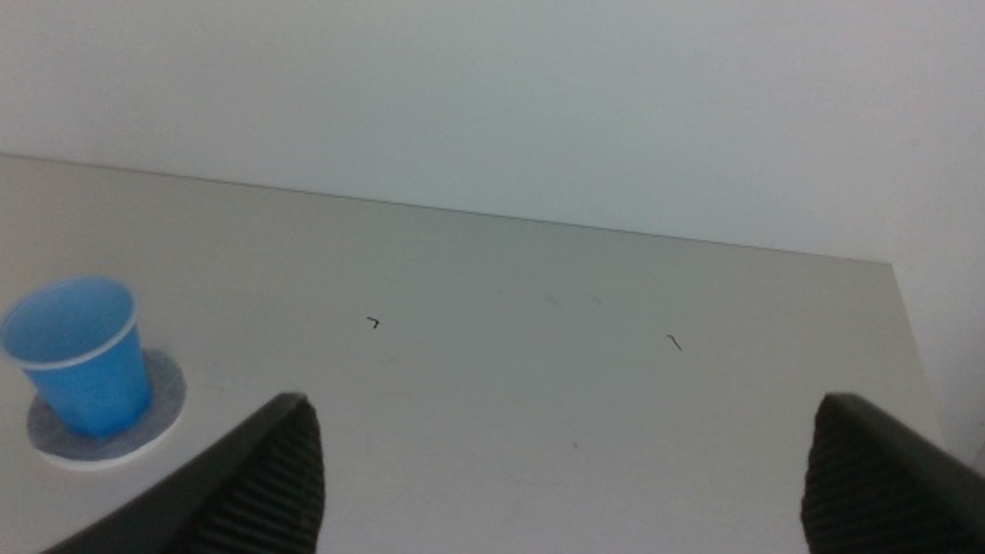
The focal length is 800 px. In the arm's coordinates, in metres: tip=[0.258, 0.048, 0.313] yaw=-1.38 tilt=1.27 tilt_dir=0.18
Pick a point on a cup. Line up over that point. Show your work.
Cup: pixel (66, 334)
Spot straight below the gripper: below the picture
Gap right in the picture ≈ -0.255 m
Gap up in the picture ≈ 0.245 m
Picture right, in the arm's axes = (cos(yaw), sin(yaw)) = (cos(-1.38), sin(-1.38)) = (0.190, -0.982)
Picture up, in the arm's axes = (-sin(yaw), cos(yaw)) = (0.982, 0.190)
Move = gap right · picture right + gap up · picture up = -0.255 · (0.190, -0.982) + 0.245 · (0.982, 0.190) = (0.192, 0.297) m
Target = tip + move = (0.258, 0.048) + (0.192, 0.297) = (0.450, 0.345) m
Length of the move = √(0.192² + 0.297²) = 0.354 m
Lined up to begin with (within 0.02 m)? 0.354 ≥ 0.02, so no
